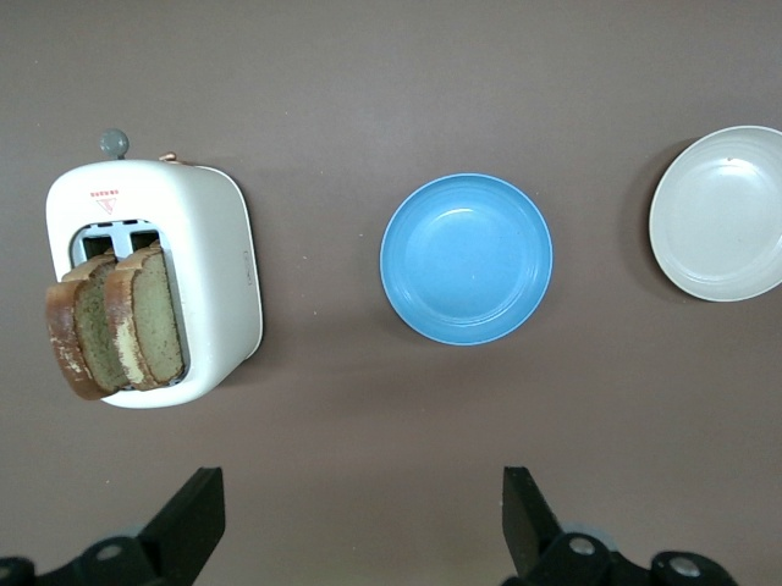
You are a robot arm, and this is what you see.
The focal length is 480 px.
you're the gripper. is the blue plate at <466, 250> less than 0.19 m from your fingertips?
Answer: No
I need the offset from my fingertips to the slice at <139, 310> along my own left/right, up/down and forward/back axes. Answer in meters. Digits only. Count left and up and forward as positive.
Answer: 0.187, 0.035, 0.203
